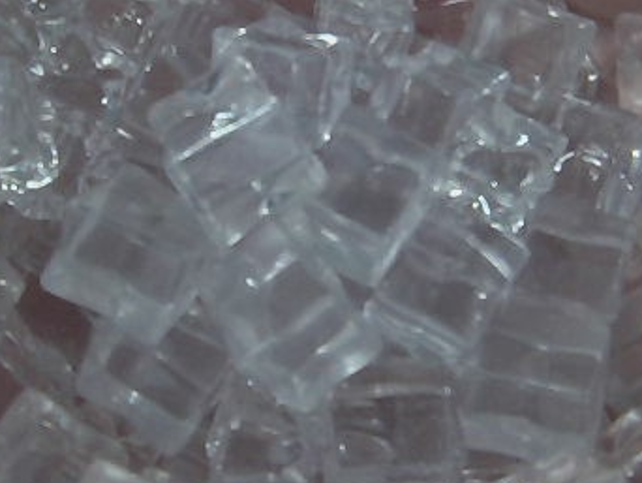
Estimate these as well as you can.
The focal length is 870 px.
Tell me the distance from the viewpoint to point (275, 467). Answer: About 0.152 m
Quick one: depth of point (451, 220)? Answer: About 0.166 m
Can you estimate how far point (6, 397) is from point (597, 320)? Answer: About 0.107 m
Give me the range from the camera to point (6, 397). Answer: About 0.143 m
please estimate depth for point (445, 98) Answer: About 0.175 m
